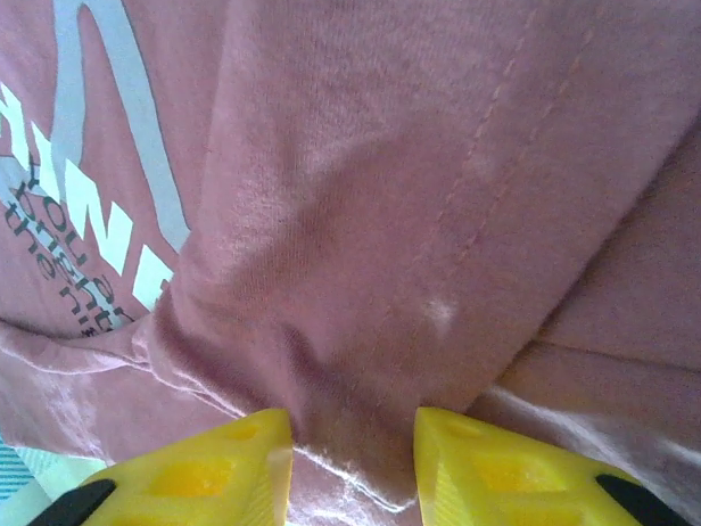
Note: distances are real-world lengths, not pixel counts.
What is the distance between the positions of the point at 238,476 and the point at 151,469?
0.044 feet

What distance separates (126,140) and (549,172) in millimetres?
102

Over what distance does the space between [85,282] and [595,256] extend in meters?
0.178

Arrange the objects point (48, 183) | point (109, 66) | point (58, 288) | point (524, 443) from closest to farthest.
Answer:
point (524, 443)
point (109, 66)
point (48, 183)
point (58, 288)

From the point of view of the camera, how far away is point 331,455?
4.02 inches

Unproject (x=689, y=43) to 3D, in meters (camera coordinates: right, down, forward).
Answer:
(0.036, -0.023, 0.048)

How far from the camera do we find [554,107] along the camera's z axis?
0.057 m

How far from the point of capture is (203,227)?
97mm

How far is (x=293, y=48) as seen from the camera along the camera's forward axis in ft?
0.240

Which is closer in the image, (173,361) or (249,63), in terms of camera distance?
(249,63)

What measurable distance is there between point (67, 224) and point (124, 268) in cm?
3.3

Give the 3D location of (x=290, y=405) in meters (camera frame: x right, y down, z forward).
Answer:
(-0.014, 0.033, 0.103)

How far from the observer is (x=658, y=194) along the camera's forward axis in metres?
0.055

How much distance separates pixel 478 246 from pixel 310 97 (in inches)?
1.45

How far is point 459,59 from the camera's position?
61 millimetres

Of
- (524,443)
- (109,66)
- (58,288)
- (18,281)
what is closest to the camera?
(524,443)

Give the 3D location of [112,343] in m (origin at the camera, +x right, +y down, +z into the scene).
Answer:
(-0.091, 0.031, 0.168)

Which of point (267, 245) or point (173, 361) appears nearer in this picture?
point (267, 245)

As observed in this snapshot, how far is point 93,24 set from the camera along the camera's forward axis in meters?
0.101

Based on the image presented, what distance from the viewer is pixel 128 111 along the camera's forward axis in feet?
0.355

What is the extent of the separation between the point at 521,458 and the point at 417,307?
1.15 inches

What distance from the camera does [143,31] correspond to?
0.304 feet

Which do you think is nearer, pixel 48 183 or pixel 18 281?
pixel 48 183
